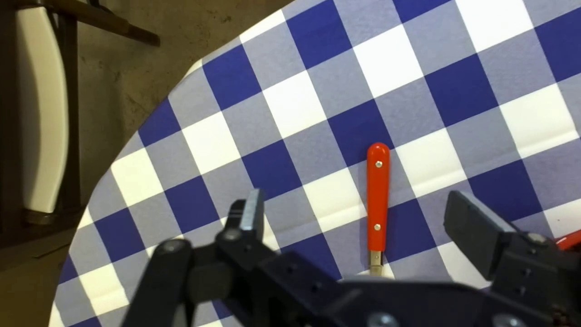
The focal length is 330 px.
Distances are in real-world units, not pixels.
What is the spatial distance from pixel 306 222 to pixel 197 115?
5.30 inches

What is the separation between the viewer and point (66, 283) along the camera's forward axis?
0.336 m

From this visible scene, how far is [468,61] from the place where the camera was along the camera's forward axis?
0.253 m

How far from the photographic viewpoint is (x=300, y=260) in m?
0.095

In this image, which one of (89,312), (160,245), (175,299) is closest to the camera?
(175,299)

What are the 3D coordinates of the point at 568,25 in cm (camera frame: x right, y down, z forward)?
(20.0, -9.9, 24.0)

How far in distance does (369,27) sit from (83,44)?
1.179 m

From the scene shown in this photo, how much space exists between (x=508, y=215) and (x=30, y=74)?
83.3cm

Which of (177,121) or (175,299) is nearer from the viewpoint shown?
(175,299)

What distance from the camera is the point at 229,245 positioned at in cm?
11.0

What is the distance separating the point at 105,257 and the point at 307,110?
242mm

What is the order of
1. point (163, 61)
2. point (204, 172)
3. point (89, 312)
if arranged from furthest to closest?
point (163, 61) > point (89, 312) > point (204, 172)

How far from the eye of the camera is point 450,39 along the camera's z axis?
254 mm

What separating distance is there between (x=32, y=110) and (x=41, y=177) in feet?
0.467

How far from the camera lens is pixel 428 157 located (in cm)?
26.4

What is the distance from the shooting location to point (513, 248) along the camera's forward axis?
106 mm

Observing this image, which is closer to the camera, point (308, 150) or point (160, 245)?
point (160, 245)

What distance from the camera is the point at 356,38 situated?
0.873ft

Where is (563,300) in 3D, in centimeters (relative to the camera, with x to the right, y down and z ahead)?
(9.4, 4.7, 11.5)

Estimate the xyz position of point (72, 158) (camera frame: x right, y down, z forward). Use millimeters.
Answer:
(-505, -12, 774)

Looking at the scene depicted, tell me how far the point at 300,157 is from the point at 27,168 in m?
0.704

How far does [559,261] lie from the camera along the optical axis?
4.31 inches

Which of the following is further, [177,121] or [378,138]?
[177,121]
